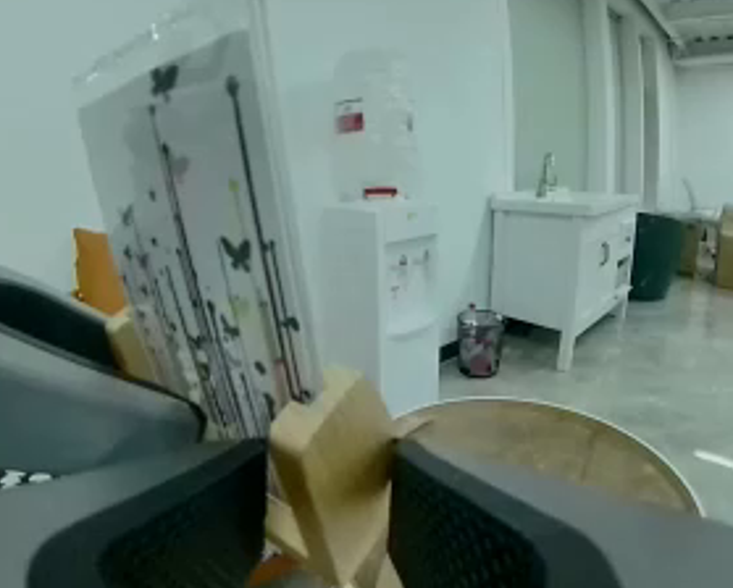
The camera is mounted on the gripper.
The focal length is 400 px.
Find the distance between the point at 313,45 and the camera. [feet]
3.9 ft

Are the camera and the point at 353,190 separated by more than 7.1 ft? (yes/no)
No

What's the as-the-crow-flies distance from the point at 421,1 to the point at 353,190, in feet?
3.3 ft

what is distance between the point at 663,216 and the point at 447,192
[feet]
5.5 ft

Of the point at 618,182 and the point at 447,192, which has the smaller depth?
The point at 447,192

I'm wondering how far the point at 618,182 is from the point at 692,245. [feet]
3.1 ft

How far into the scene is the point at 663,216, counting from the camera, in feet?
7.5 ft

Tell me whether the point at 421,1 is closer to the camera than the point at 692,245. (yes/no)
Yes

